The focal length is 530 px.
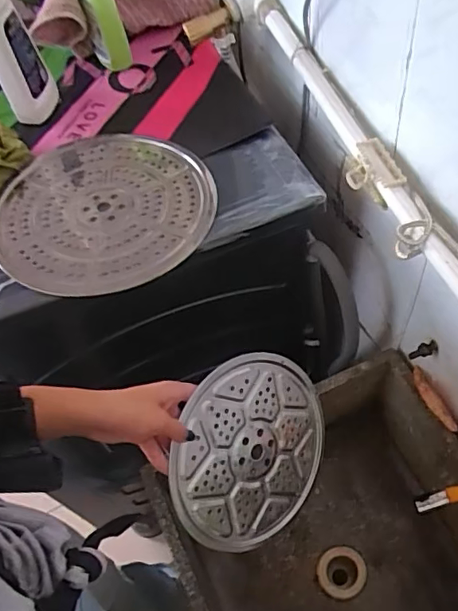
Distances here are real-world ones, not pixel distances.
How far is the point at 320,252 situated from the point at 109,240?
287 millimetres

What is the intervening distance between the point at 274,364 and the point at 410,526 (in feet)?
1.509

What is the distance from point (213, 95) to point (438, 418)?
0.605 meters

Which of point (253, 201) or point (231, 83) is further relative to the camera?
point (231, 83)

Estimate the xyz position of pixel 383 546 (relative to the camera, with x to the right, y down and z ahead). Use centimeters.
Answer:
(26.6, 41.3, 83.6)

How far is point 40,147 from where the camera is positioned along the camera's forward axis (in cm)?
79.8

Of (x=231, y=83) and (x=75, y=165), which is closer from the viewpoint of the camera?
(x=75, y=165)

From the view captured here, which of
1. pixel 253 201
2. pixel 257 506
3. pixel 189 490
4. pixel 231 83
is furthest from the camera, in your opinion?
pixel 231 83

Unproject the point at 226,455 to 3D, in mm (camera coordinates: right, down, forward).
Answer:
(0, 171, 583)

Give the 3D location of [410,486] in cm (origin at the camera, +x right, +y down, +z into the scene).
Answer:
(32.4, 32.3, 87.2)

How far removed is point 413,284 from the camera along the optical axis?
0.763 m

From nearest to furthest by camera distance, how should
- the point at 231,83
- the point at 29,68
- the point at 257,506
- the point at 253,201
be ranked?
1. the point at 257,506
2. the point at 253,201
3. the point at 29,68
4. the point at 231,83

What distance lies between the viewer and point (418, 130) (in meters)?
0.587

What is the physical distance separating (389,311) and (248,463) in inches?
15.37

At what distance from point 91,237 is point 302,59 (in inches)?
14.20

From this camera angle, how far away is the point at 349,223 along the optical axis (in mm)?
828

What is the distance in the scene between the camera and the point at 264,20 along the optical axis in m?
0.777

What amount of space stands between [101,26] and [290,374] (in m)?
0.574

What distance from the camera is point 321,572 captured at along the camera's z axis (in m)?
0.824

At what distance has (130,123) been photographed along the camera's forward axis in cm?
80.6

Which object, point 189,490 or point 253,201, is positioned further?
point 253,201

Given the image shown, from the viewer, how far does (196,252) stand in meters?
0.672

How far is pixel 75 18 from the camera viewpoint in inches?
31.65
